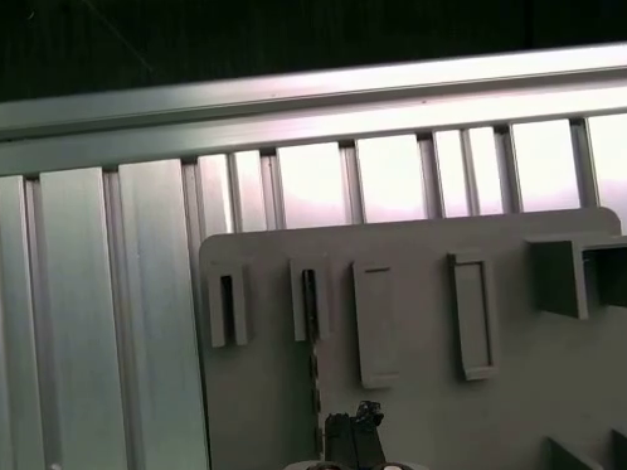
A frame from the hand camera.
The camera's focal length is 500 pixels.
A straight line from the grey fixture block at (520, 410) to the point at (272, 106) would be 19.2 cm long.
The distance from the camera to the grey fixture block at (520, 410) is 23.9 cm.
The point at (484, 154) appears at a camera distance of 25.0 cm.
Relative to the camera, the point at (242, 245) sits at a depth of 24.0 cm.
